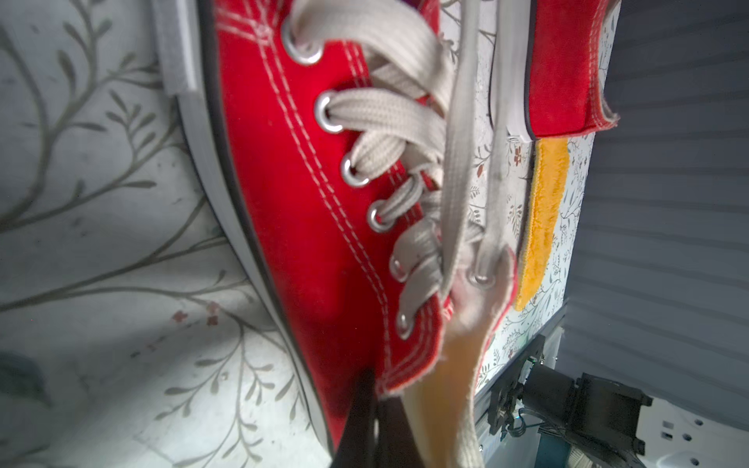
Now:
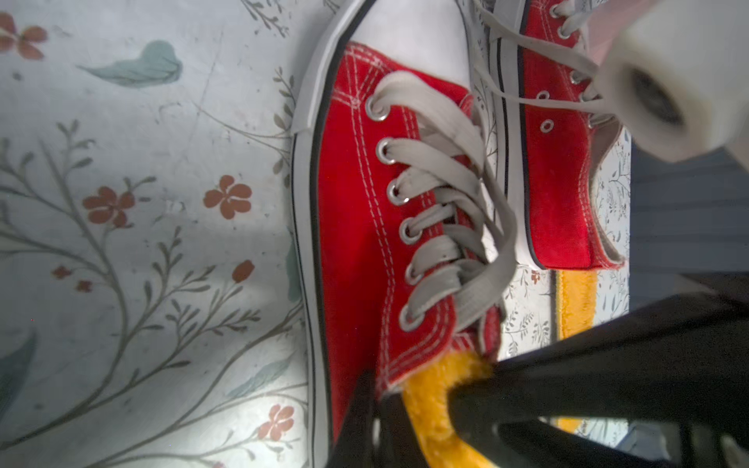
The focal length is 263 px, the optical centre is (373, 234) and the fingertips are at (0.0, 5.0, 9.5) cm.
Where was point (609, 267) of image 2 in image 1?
[602, 125]
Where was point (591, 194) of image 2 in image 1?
[602, 40]
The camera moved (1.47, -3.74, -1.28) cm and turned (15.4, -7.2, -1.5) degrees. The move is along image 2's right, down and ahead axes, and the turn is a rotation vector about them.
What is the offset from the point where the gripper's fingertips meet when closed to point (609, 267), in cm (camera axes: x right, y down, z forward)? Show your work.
In image 1: (602, 125)
Lens distortion: small, but non-square pixels can throw off triangulation
Depth by eye ~ 17.6 cm
Right of the camera ~ 15.9 cm
Down from the camera ~ 2.1 cm
Offset = (right, down, depth) - fingertips = (15.9, 2.1, 17.6) - (0.0, 5.0, 9.5) = (15.9, -2.9, 8.1) cm
Between the fingers? no
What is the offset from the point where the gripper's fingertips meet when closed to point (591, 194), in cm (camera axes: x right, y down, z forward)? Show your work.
In image 1: (602, 40)
Lens distortion: small, but non-square pixels can throw off triangulation
Depth by eye ~ 17.8 cm
Right of the camera ~ 14.8 cm
Down from the camera ~ -2.5 cm
Offset = (right, down, depth) - fingertips = (14.8, -2.5, 17.8) - (0.0, 5.0, 9.5) = (14.8, -7.5, 8.3) cm
Between the fingers? no
